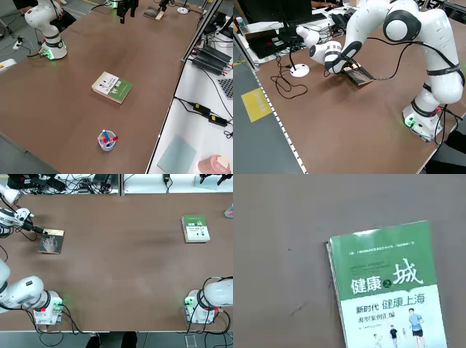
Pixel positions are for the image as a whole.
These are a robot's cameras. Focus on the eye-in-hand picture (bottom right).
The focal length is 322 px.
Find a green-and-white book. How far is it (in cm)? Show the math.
Location: (390, 293)
Opposite edges: (338, 303), (437, 288)
Span in the image = √((437 − 338)² + (303 − 288)²) = 100 px
Physical span ≈ 17.6 cm
Depth = focal length × physical span ÷ span in the image = 322 × 17.6 ÷ 100 = 56.7 cm
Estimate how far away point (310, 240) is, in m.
0.598
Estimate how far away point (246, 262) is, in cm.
60.1
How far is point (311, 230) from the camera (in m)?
0.597
